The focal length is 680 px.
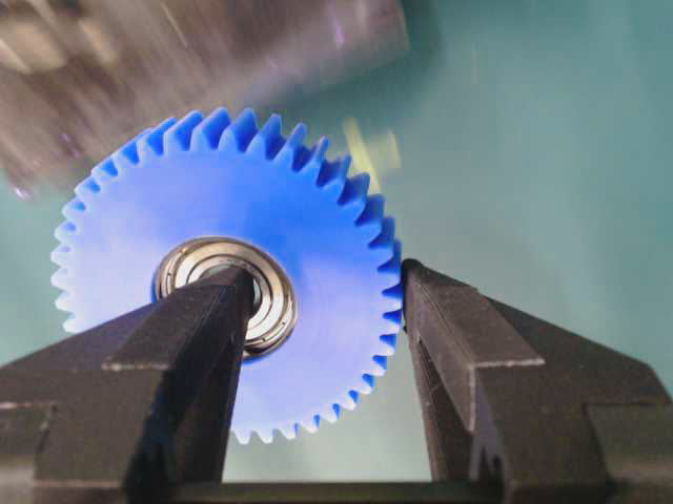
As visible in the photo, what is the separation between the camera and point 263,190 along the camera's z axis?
144mm

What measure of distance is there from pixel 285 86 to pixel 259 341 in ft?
0.364

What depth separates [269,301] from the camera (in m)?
0.157

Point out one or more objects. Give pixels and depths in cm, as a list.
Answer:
- gear [221, 210]: 14.7 cm

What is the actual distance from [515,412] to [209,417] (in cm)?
6.2

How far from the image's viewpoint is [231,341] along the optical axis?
13.4 cm

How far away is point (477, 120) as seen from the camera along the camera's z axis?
24.8 centimetres

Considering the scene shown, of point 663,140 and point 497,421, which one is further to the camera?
point 663,140

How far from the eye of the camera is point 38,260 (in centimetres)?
28.5

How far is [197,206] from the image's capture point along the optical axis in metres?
0.147

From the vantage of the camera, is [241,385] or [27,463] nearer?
[27,463]

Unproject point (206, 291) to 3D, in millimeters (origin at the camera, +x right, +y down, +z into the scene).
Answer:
(-23, 5, 127)

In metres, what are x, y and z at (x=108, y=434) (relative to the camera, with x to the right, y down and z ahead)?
(-0.026, 0.020, 0.079)

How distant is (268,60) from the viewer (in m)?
0.230

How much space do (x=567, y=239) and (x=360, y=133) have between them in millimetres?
88

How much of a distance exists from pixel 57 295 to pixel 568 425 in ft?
0.842

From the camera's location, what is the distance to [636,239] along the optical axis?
257 mm

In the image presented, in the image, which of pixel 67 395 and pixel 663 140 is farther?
pixel 663 140
